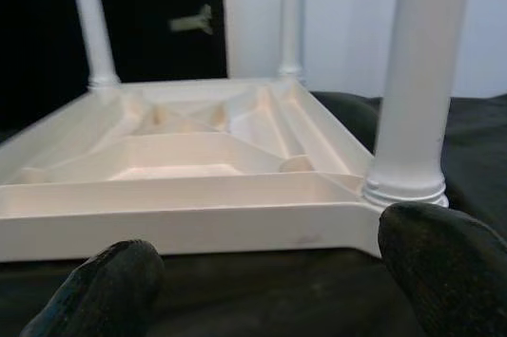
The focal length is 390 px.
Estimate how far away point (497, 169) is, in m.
0.328
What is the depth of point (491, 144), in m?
0.391
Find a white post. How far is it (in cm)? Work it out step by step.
Pixel: (104, 77)
Edge pixels: (82, 28), (106, 25)
Apparent span = √((106 - 82)² + (28 - 25)²) = 24 px
True span ≈ 3.8 cm
Distance from the camera = focal length × true span / apparent span = 390 × 3.8 / 24 = 61.8 cm
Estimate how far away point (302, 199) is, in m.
0.271
